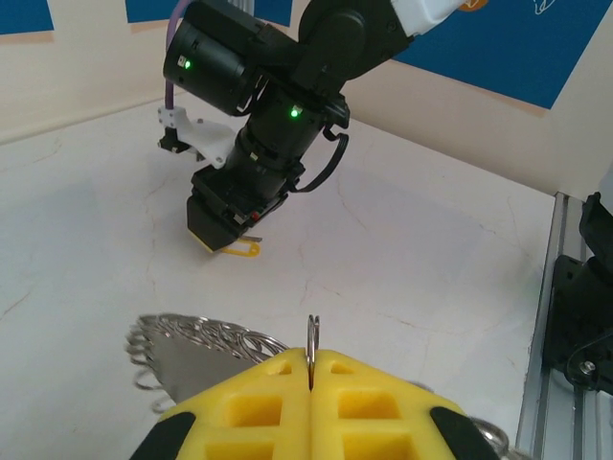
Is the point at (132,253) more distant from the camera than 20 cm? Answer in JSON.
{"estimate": true}

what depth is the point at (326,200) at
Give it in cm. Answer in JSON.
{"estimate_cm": 53.4}

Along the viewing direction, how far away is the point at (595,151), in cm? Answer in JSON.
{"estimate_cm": 60.8}

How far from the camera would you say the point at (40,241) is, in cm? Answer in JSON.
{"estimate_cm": 39.6}

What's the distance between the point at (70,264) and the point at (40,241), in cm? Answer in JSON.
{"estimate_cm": 5.1}

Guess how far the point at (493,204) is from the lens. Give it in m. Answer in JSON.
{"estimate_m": 0.595}

